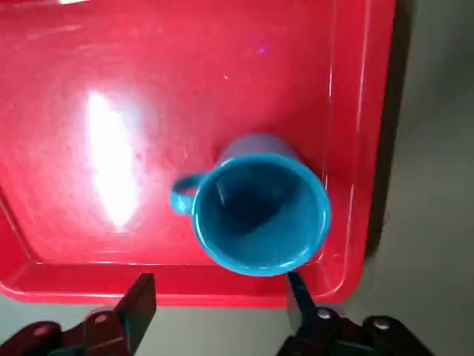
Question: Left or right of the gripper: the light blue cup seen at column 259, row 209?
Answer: Confirmed: right.

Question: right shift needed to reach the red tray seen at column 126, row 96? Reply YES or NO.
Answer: NO

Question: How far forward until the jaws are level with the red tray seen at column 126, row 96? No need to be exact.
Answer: Roughly 0.06 metres ahead of the tips.

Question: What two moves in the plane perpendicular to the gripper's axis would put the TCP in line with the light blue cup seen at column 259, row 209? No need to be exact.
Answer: The gripper should go 0.03 metres right and 0.02 metres up.

